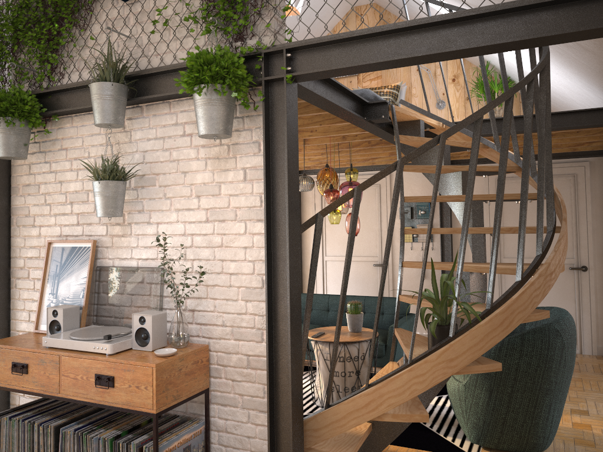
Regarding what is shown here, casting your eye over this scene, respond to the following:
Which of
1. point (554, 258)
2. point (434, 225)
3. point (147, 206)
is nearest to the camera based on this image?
point (554, 258)

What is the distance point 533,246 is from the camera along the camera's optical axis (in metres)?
6.50

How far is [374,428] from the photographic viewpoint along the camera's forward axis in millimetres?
3078

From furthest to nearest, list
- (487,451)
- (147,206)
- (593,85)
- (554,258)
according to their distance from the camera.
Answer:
1. (593,85)
2. (487,451)
3. (147,206)
4. (554,258)

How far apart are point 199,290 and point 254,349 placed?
0.46m

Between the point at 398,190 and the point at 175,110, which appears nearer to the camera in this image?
the point at 398,190

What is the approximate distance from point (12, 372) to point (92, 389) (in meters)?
0.61

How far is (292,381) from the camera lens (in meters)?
2.56

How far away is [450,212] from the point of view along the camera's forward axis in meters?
6.87

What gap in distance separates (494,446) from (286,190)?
2.46 metres

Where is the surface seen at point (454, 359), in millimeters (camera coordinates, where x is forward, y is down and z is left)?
(2577, 771, -758)

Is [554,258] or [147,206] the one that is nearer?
[554,258]

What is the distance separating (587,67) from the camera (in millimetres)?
3905

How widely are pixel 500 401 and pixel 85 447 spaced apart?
8.51 ft

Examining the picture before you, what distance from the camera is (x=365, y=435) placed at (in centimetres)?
294

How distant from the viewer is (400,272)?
3628mm

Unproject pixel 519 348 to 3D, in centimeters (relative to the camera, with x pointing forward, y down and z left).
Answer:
(346, 96, -144)

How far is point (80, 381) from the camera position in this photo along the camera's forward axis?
2661 millimetres

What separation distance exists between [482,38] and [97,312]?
2.63 metres

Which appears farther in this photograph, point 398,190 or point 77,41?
point 77,41

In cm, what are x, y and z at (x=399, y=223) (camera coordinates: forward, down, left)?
(725, 27, -136)

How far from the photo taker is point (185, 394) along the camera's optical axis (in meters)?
2.65

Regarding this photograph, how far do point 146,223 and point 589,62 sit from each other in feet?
10.8
